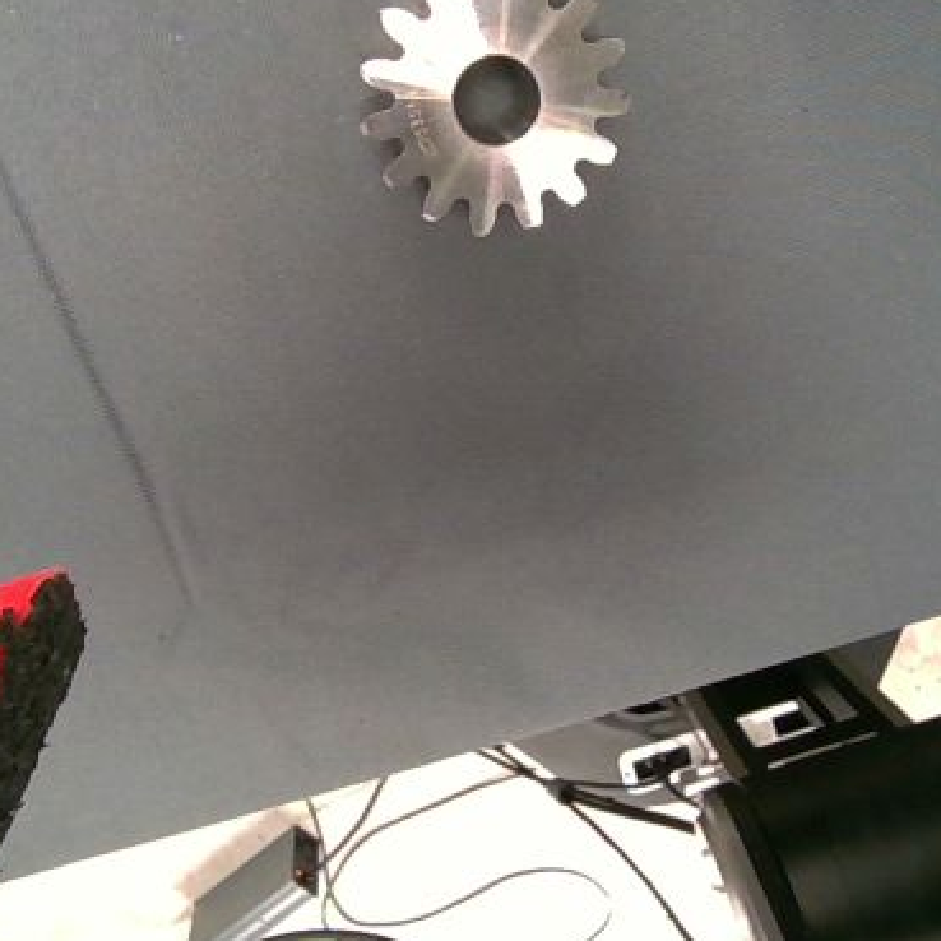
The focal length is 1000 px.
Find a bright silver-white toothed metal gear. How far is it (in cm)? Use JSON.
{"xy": [493, 136], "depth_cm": 19.3}
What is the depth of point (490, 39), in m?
0.185
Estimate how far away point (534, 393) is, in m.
0.248
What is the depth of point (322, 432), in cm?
24.5
